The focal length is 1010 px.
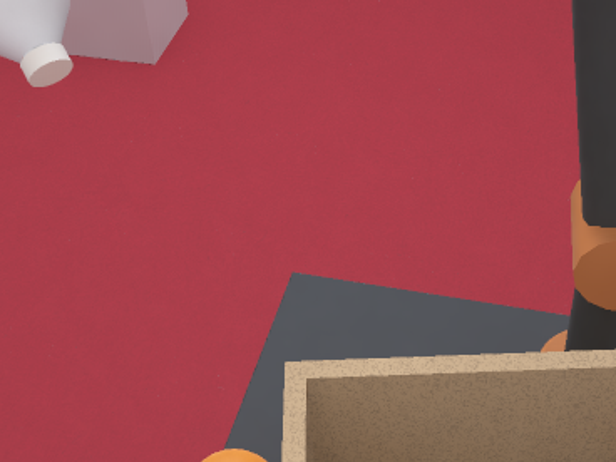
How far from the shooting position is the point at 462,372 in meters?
0.608

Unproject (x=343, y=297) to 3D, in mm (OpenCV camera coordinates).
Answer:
(34, 62, 952)

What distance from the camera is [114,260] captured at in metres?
2.141

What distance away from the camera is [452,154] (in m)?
2.319

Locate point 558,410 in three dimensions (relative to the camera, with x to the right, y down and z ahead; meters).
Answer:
(0.156, 0.112, 0.634)

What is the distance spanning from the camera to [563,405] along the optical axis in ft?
2.067

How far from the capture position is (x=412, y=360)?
61.6 cm

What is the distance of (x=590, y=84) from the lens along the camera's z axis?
61.7 cm

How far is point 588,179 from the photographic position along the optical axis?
2.213 feet

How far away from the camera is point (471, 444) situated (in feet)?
2.162

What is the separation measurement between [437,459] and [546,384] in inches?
3.91

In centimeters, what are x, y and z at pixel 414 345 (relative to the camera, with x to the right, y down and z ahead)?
(9.5, 10.2, 90.6)

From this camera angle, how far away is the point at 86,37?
264.6cm
